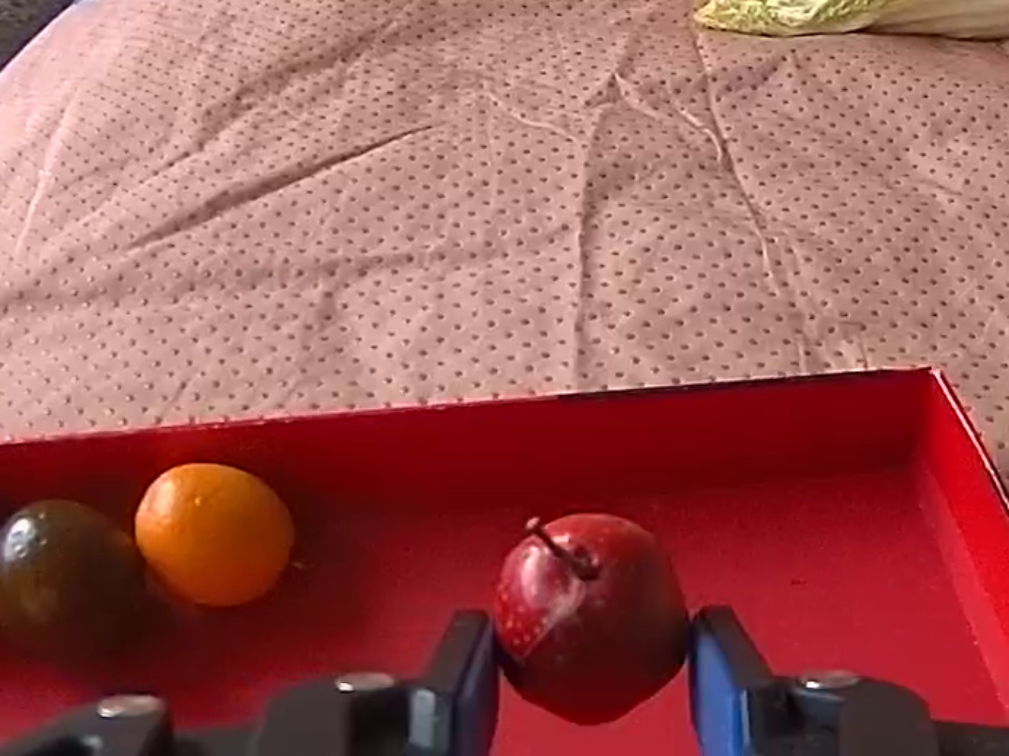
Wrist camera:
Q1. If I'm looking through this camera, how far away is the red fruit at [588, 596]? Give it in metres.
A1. approx. 0.135 metres

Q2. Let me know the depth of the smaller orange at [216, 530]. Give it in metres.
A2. approx. 0.228 metres

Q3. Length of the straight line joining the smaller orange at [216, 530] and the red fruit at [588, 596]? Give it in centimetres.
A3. approx. 12.4 centimetres

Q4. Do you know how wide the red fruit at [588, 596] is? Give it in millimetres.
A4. approx. 24 millimetres

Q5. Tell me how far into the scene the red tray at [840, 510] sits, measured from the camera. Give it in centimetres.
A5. approx. 26.5 centimetres

